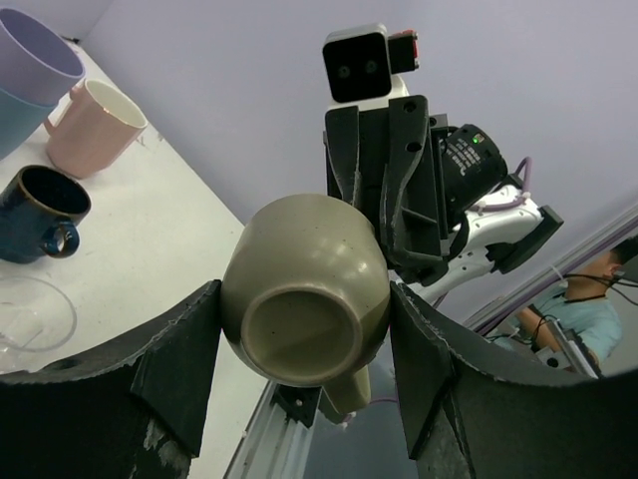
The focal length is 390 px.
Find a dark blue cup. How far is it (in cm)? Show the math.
Location: (41, 189)
Opposite edges: (45, 167), (45, 254)
Apparent size = 254 - 167 = 87 px
Actual size ~ 8.4 cm
Distance from the camera = focal length * actual size / apparent size = 390 * 8.4 / 87 = 37.7 cm
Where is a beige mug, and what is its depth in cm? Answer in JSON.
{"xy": [306, 284], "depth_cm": 11.4}
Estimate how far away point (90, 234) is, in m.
0.463
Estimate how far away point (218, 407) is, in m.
0.108
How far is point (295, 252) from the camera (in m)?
0.120
